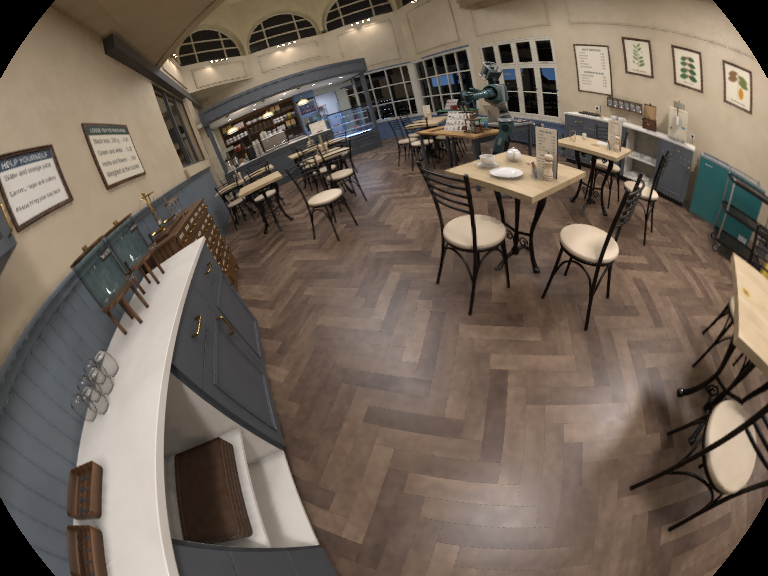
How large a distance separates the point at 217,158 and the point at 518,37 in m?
7.192

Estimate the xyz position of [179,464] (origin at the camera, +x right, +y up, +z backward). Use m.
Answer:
(-0.847, -0.731, -0.679)

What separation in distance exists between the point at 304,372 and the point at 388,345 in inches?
22.34

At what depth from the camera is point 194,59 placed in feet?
12.286

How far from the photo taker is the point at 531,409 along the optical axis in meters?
1.062

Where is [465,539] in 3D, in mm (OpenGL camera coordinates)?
(335, -1033, -693)

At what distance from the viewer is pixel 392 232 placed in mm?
2658

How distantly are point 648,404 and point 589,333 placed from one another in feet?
1.949

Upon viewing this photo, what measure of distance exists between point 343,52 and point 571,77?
6754mm

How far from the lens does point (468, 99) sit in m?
1.904

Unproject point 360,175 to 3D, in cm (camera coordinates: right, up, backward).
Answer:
(-44.7, 213.9, -469.1)

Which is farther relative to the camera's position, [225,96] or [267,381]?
[225,96]

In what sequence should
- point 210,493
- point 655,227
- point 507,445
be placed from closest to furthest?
1. point 210,493
2. point 507,445
3. point 655,227

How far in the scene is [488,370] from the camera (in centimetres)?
129.9

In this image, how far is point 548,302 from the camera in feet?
4.977

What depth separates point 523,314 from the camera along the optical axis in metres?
1.508

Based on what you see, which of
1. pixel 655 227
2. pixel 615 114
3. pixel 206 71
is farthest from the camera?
pixel 206 71

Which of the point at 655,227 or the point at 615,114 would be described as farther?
the point at 615,114

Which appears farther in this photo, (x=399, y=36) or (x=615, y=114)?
(x=399, y=36)

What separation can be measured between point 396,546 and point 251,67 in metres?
9.899

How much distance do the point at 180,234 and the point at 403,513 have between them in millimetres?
2170

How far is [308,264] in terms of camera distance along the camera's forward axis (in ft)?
8.448

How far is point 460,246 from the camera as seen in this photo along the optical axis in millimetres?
1429
